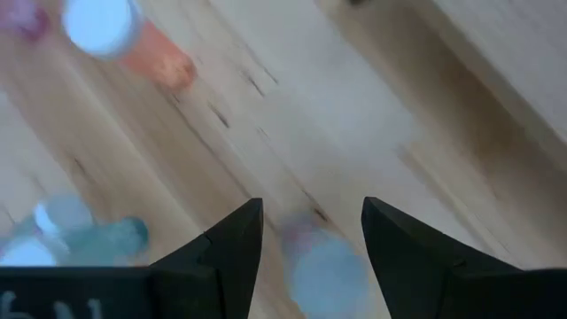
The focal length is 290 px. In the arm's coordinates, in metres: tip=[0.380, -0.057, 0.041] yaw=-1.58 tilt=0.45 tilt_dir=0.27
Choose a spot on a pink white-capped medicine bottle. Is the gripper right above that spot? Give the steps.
Pink white-capped medicine bottle: at (308, 237)
Spot straight below the gripper: (317, 201)
Error right in the image: about -0.005 m
Error up in the image: about -0.020 m
Image right, in the arm's axes = (cos(yaw), sin(yaw)) = (cos(-1.58), sin(-1.58)) = (-0.009, -1.000)
Image up, in the arm's axes = (-sin(yaw), cos(yaw)) = (1.000, -0.009)
Move = error right * image right + error up * image up = -0.005 * (-0.009, -1.000) + (-0.020) * (1.000, -0.009) = (-0.020, 0.005) m
New position = tip + move = (0.380, -0.057) + (-0.020, 0.005) = (0.360, -0.052) m
Distance to move = sqrt((-0.020)^2 + 0.005^2) = 0.021 m
Lined up (within 0.02 m)? 0.021 >= 0.02, so no
